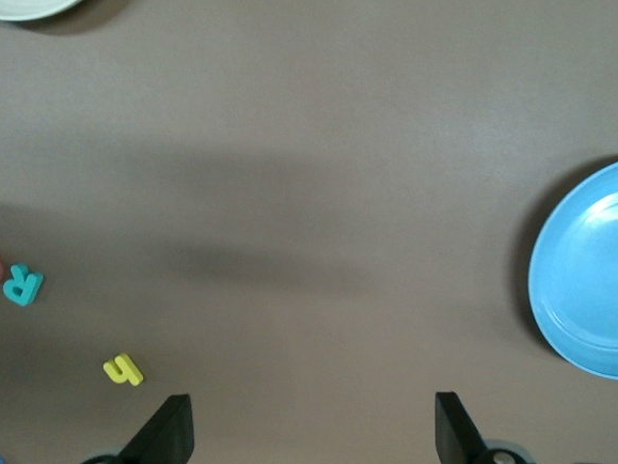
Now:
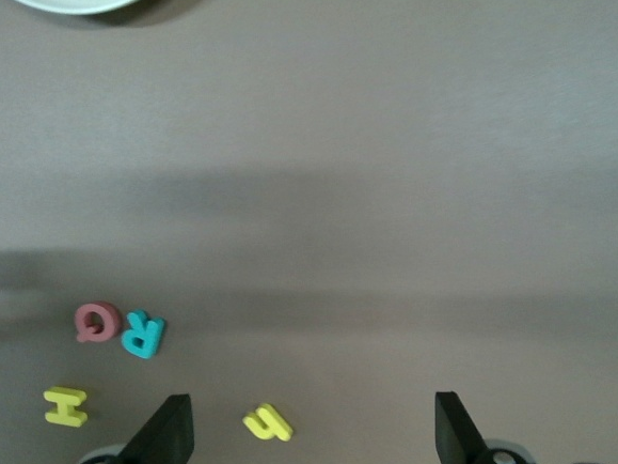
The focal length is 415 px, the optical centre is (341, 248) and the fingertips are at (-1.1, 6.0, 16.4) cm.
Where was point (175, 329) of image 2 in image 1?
[53, 284]
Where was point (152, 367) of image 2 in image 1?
[28, 313]
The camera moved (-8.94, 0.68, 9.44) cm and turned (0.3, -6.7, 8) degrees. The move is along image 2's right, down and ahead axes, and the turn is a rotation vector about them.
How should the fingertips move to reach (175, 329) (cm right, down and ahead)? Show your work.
Match in image 1: (53, 284)
Lens distortion: too large to triangulate
Depth by eye ≈ 32.3 cm
Right of the camera = (x - centre x) × depth / focal length = (175 - 341) × 32.3 / 415 = -12.9 cm
Down from the camera = (y - centre y) × depth / focal length = (329 - 248) × 32.3 / 415 = 6.3 cm
From the fingertips = (right, down, depth) - fingertips = (-12.9, 6.3, 32.3) - (-1.1, 6.0, 16.4) = (-11.8, 0.3, 15.9) cm
Between the fingers? no
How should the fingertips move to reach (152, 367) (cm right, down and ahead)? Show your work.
Match in image 1: (28, 313)
Lens distortion: too large to triangulate
Depth by eye ≈ 33.3 cm
Right of the camera ≈ -15.4 cm
Down from the camera ≈ 9.6 cm
From the fingertips = (right, down, depth) - fingertips = (-15.4, 9.6, 33.3) - (-1.1, 6.0, 16.4) = (-14.3, 3.6, 16.9) cm
Between the fingers? no
